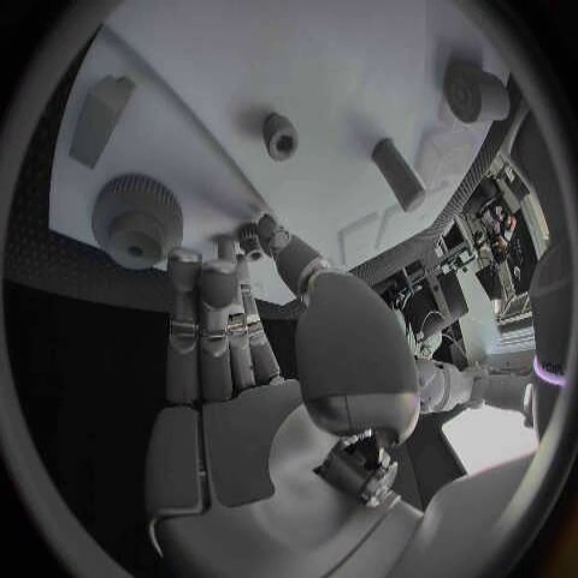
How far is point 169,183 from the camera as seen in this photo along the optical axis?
0.229ft

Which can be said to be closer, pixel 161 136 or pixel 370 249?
pixel 161 136

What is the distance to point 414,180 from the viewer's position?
0.210 feet

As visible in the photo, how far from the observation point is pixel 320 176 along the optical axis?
0.299 feet

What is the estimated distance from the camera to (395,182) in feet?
0.235

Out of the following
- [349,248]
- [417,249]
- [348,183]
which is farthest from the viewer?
[417,249]

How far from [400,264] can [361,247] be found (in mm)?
427

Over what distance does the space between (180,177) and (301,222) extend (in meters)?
0.094

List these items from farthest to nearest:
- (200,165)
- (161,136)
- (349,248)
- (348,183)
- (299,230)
(349,248) → (299,230) → (348,183) → (200,165) → (161,136)

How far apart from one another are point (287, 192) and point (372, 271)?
16.59 inches

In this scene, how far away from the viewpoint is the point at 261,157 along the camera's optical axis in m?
0.068

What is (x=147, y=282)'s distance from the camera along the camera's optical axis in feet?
0.453

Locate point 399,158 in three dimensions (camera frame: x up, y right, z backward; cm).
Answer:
(6.1, 6.6, -6.8)

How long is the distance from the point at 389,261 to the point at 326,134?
0.445 meters

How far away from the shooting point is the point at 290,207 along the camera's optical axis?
0.109m

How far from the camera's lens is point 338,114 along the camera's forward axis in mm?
58

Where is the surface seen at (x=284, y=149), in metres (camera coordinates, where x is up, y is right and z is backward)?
(0.044, 0.000, -0.055)

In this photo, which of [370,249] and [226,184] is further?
[370,249]

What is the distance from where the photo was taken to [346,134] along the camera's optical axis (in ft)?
0.222

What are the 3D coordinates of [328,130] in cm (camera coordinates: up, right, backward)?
(6.3, 2.2, -6.5)

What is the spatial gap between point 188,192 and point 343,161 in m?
0.095

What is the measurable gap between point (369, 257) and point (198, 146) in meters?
0.313

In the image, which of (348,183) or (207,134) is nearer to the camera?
(207,134)
